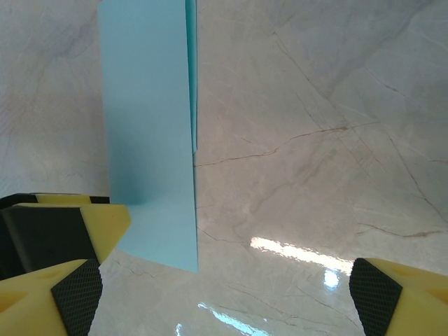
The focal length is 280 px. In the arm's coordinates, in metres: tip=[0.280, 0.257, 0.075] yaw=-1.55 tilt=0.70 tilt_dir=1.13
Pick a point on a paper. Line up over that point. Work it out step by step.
Paper: pixel (147, 140)
Spot straight below the gripper: (299, 218)
Gap right in the picture ≈ -0.119 m
Gap up in the picture ≈ 0.037 m
Picture right, in the arm's axes = (cos(yaw), sin(yaw)) = (cos(-1.55), sin(-1.55)) = (0.021, -1.000)
Picture up, in the arm's axes = (-sin(yaw), cos(yaw)) = (1.000, 0.021)
Move = gap right × picture right + gap up × picture up = -0.119 × (0.021, -1.000) + 0.037 × (1.000, 0.021) = (0.035, 0.120) m
Target = tip + move = (0.280, 0.257) + (0.035, 0.120) = (0.315, 0.377) m
Length of the move = √(0.035² + 0.120²) = 0.125 m
Lined up already (within 0.02 m)? 0.125 ≥ 0.02, so no
